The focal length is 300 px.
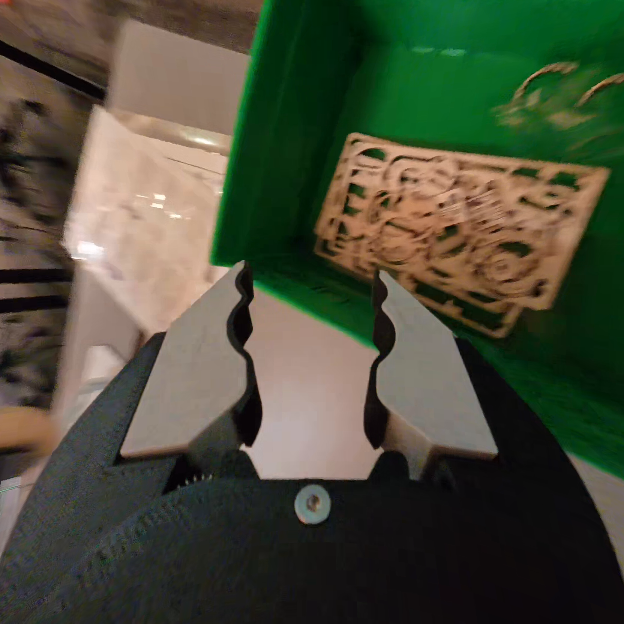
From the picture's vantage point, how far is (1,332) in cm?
236.6

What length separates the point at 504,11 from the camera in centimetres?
16.6

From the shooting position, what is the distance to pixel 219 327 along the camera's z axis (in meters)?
0.095

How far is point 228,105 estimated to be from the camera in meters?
0.308

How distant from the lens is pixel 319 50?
205 mm

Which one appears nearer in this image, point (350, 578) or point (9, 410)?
point (350, 578)

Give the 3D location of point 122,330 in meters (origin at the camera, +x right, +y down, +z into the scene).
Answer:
(-0.280, 0.025, 0.456)

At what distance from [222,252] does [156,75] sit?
0.981 feet

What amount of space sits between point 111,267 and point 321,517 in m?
0.499

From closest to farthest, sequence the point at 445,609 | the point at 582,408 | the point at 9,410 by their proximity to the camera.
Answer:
the point at 445,609, the point at 582,408, the point at 9,410

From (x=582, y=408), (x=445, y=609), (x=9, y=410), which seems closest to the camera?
(x=445, y=609)

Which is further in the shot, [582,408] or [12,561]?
[582,408]

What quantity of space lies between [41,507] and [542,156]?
28.0 centimetres

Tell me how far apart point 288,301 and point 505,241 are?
0.505 ft

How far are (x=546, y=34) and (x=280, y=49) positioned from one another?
16.0 cm

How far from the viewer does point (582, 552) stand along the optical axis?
49 millimetres

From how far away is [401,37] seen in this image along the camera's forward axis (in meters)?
0.217

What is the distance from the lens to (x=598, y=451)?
0.424ft

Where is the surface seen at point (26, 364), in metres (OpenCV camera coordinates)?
(-2.055, 0.366, 2.249)

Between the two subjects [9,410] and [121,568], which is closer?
[121,568]

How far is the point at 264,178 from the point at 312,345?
161 millimetres

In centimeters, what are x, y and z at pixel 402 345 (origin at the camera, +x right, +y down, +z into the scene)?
(2.7, 1.0, 8.9)

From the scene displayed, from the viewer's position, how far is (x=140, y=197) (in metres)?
0.393
